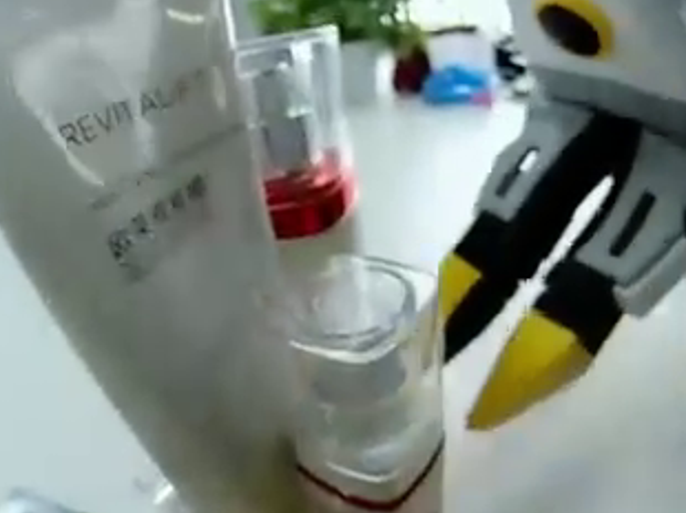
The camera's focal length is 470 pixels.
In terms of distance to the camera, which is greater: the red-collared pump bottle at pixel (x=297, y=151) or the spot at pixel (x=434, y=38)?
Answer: the spot at pixel (x=434, y=38)
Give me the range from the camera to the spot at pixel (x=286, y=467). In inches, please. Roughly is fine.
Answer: 4 in
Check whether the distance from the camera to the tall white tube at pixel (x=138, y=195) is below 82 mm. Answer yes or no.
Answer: yes
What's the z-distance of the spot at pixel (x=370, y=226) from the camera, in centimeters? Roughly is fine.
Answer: 39 cm
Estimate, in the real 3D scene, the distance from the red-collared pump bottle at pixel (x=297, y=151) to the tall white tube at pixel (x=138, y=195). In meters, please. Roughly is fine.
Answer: 0.05 m
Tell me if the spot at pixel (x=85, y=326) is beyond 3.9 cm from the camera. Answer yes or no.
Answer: yes
